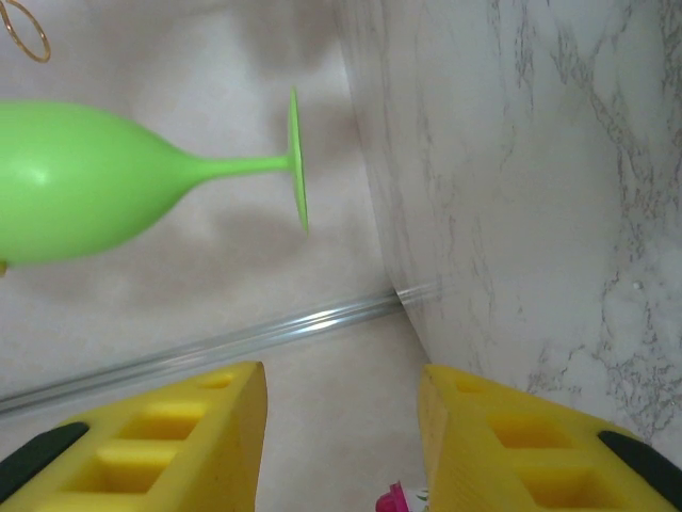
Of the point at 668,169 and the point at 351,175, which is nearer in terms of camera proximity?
the point at 668,169

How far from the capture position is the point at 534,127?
0.18 m

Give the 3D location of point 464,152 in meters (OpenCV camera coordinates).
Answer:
(0.077, -0.063, 0.259)

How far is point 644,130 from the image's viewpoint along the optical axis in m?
0.12

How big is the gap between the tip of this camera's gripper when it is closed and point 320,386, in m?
0.62

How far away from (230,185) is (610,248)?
597 mm

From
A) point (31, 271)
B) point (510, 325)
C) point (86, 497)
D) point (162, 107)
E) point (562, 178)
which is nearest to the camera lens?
point (86, 497)

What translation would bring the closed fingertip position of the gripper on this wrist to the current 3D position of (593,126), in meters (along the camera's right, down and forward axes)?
(0.085, -0.073, 0.046)

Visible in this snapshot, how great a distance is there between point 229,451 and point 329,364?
26.81 inches

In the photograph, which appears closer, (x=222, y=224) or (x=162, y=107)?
(x=162, y=107)

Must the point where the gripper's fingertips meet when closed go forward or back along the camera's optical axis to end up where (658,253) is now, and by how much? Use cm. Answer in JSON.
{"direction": "forward", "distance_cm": 3.3}

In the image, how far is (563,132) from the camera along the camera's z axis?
158mm

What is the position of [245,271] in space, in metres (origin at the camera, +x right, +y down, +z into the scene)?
(-0.169, 0.031, 0.750)

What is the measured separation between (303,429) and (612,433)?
613 mm

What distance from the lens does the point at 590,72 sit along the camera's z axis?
135 mm

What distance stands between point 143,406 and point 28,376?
92.4 centimetres

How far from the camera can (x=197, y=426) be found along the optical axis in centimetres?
6.5

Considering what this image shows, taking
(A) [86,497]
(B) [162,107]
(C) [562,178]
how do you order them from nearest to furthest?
(A) [86,497] < (C) [562,178] < (B) [162,107]

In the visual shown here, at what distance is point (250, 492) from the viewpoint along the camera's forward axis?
8.3 cm

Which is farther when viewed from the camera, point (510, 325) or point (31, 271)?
point (31, 271)

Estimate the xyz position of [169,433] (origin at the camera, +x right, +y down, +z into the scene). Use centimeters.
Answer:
(-3.0, 3.2, 7.3)

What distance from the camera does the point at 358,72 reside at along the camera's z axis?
523mm

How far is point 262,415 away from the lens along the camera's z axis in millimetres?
92

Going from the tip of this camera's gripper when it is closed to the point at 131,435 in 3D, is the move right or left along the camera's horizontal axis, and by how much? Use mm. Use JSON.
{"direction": "left", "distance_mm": 34}

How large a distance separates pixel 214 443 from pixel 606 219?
0.15m

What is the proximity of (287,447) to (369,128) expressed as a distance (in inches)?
18.25

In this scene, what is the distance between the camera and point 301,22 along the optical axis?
0.58 m
